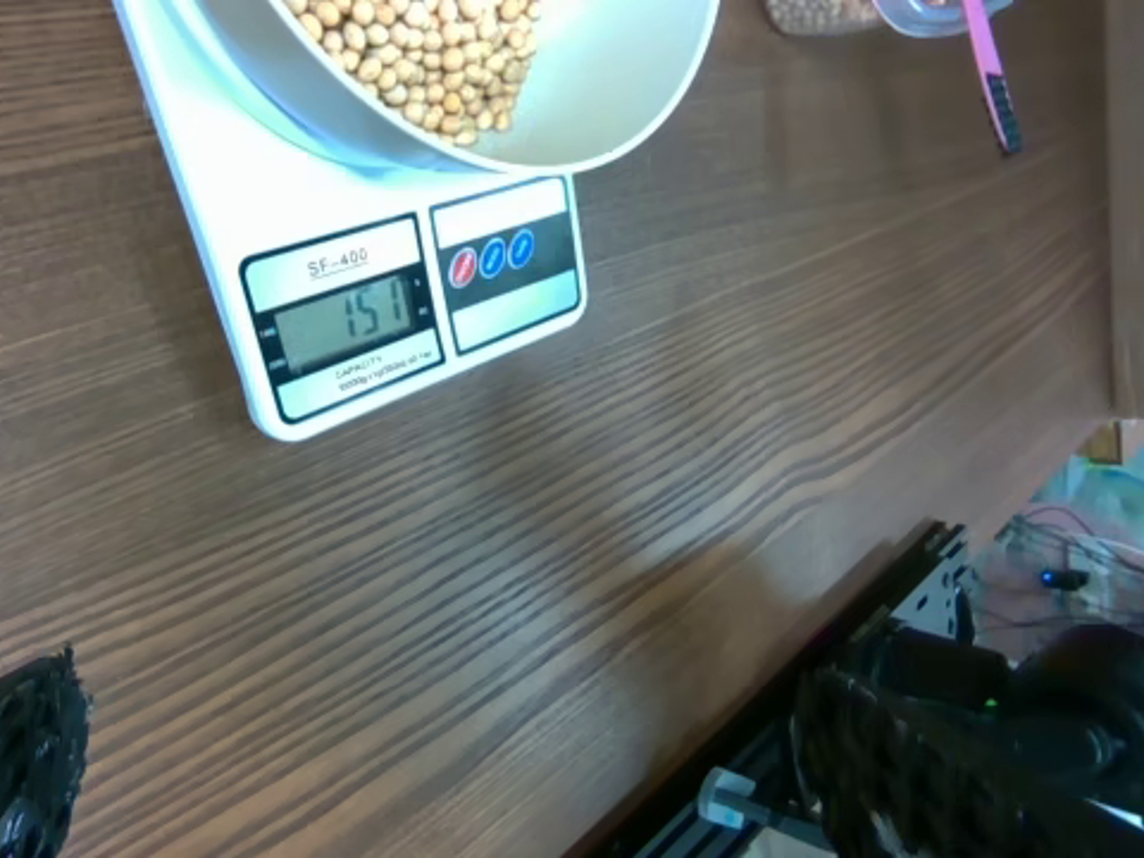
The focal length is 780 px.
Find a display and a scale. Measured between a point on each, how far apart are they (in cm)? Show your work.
Display: pixel (330, 325), depth ≈ 25.5 cm
Scale: pixel (394, 272), depth ≈ 26.6 cm
Difference across the image ≈ 2.8 cm
Depth difference = 26.6 − 25.5 = 1.1 cm
Distance = √(difference across the image² + depth difference²) = √(2.8² + 1.1²) = 3.0 cm
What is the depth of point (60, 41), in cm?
22.0
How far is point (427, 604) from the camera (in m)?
0.31
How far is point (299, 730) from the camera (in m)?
0.28
